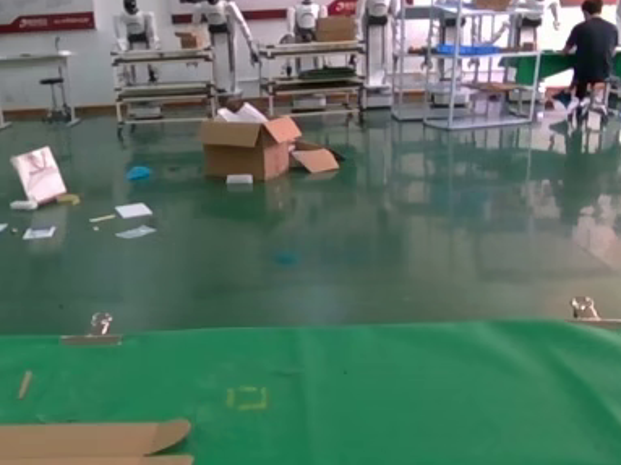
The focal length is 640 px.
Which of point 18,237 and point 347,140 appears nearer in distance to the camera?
point 18,237

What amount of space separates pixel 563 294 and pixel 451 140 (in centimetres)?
304.2

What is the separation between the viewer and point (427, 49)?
6578 millimetres

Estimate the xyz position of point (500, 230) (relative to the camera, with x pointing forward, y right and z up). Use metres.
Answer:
(3.711, 1.070, 0.010)

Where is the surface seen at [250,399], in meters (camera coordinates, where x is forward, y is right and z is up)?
(0.629, -0.060, -0.165)

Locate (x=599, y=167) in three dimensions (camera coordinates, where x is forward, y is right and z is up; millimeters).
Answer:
(5007, 2186, 496)

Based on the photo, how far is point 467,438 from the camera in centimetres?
56.9

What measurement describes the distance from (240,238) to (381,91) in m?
4.013

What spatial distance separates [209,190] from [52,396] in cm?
399.9

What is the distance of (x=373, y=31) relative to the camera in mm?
6896

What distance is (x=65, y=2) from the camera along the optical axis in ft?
21.209

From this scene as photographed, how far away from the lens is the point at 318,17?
6791 mm

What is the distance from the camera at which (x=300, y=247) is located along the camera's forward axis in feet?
11.440

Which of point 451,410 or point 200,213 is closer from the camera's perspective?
point 451,410

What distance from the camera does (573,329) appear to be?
0.758m

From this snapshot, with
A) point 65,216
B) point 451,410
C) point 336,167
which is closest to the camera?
point 451,410

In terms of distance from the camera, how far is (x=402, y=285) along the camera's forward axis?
3019 millimetres

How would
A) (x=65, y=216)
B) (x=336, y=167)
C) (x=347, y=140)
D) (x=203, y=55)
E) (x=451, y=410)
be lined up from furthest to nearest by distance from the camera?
(x=203, y=55) > (x=347, y=140) > (x=336, y=167) > (x=65, y=216) > (x=451, y=410)

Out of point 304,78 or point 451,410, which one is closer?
point 451,410

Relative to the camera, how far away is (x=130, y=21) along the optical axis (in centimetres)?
660.9

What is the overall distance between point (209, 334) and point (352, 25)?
6517mm

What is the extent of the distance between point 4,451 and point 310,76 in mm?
6488

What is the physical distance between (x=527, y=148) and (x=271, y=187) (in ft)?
7.626
